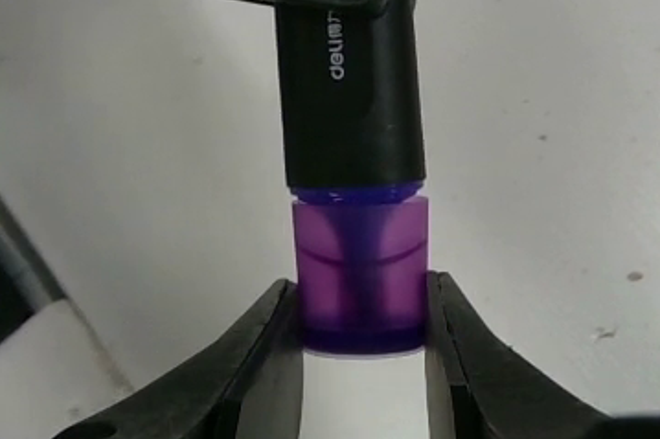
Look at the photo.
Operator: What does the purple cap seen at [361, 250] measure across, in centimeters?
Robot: Around 2.5 cm, I'd say.
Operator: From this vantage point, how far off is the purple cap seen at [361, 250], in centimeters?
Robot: The depth is 13.7 cm.
